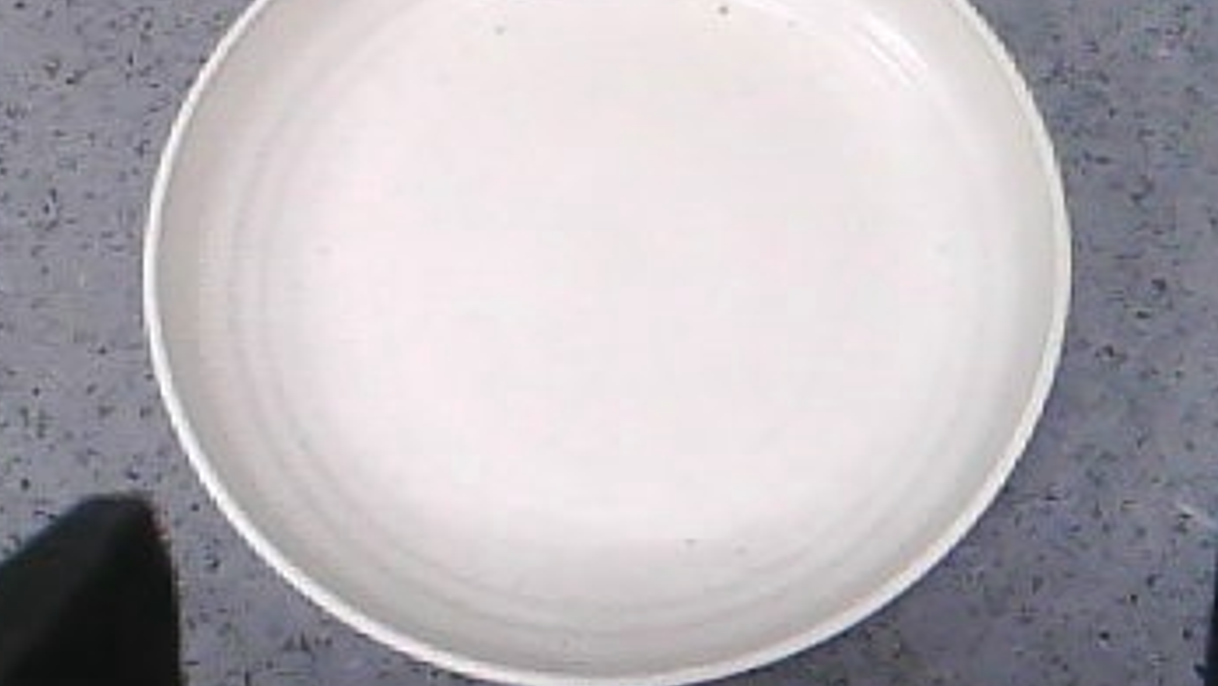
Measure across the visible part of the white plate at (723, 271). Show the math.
Actual span ≈ 19.1 cm
Edge pixels: (148, 271), (1069, 271)
Span in pixels = 1069 − 148 = 921 px
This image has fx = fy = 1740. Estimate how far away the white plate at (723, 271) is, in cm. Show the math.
Depth = focal length × actual span / span in pixels = 1740 × 19.1 / 921 = 36.1 cm
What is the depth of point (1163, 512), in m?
0.368
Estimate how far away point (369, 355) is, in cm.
37.4
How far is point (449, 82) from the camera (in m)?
0.404
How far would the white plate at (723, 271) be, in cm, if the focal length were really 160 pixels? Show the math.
Depth = focal length × actual span / span in pixels = 160 × 19.1 / 921 = 3.3 cm
